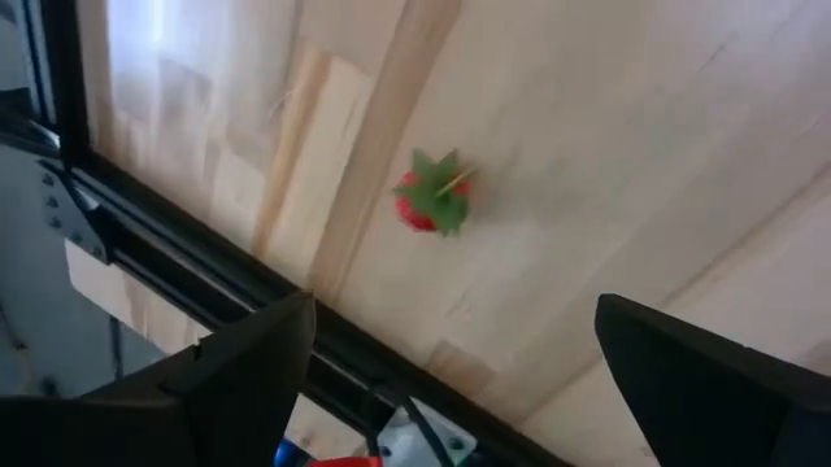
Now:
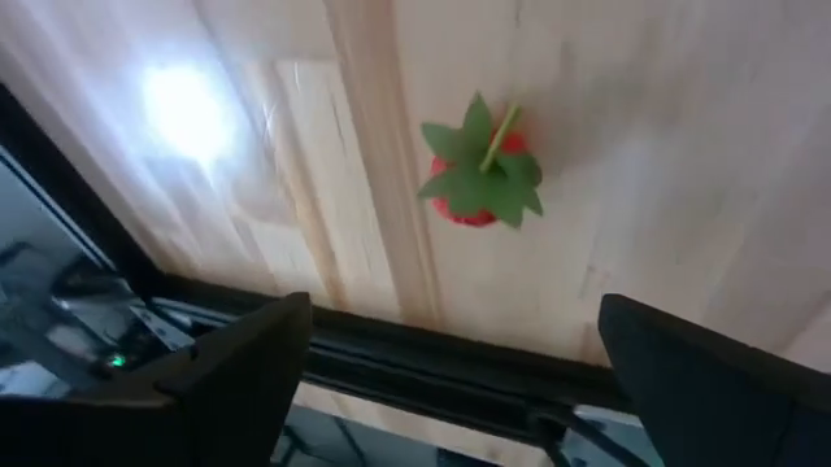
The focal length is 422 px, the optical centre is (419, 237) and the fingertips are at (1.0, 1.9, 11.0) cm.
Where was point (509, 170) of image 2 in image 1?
[452, 204]
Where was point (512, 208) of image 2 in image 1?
[444, 228]
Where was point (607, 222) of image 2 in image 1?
[490, 267]
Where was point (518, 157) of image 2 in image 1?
[460, 199]
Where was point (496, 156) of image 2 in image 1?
[449, 191]
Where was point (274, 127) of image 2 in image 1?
[298, 95]
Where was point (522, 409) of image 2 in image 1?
[365, 391]
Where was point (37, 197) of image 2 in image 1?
[23, 10]
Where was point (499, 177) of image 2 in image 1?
[443, 205]
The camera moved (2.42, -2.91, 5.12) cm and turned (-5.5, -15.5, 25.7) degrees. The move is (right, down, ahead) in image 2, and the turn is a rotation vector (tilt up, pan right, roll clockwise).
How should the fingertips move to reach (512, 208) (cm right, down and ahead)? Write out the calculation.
Same point in image 1: (444, 228)
Lens distortion: small
Without the rotation = (444, 228) rotated by (5.5, 15.5, -25.7) degrees = (544, 150)
Disparity in y = 150 − 208 = -58 px
Pixels from centre = 150 − 237 = -87 px
Depth = (focal length × move down − pixels from centre × move ahead) / disparity = (422 × (-2.91) − (-87) × 5.12) / (-58) = (-1228.02 − (-445.44)) / (-58) = -782.58 / (-58) = 13.5 cm
Right of the camera = (x − centre x) × depth / focal length = (512 − 419) × 13.5 / 422 = 3.0 cm
Down from the camera = (y − centre y) × depth / focal length = (208 − 237) × 13.5 / 422 = -0.9 cm
Offset = (right, down, depth) − fingertips = (3.0, -0.9, 13.5) − (1.0, 1.9, 11.0) = (2.0, -2.8, 2.5) cm
Between the fingers? no
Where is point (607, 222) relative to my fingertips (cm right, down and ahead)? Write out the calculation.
Same point in image 1: (490, 267)
Lens distortion: small
Without the rotation = (490, 267) rotated by (5.5, 15.5, -25.7) degrees = (610, 165)
Disparity in y = 165 − 222 = -57 px
Pixels from centre = 165 − 237 = -72 px
Depth = (focal length × move down − pixels from centre × move ahead) / disparity = (422 × (-2.91) − (-72) × 5.12) / (-57) = (-1228.02 − (-368.64)) / (-57) = -859.38 / (-57) = 15.1 cm
Right of the camera = (x − centre x) × depth / focal length = (607 − 419) × 15.1 / 422 = 6.7 cm
Down from the camera = (y − centre y) × depth / focal length = (222 − 237) × 15.1 / 422 = -0.5 cm
Offset = (right, down, depth) − fingertips = (6.7, -0.5, 15.1) − (1.0, 1.9, 11.0) = (5.7, -2.4, 4.1) cm
Between the fingers? no
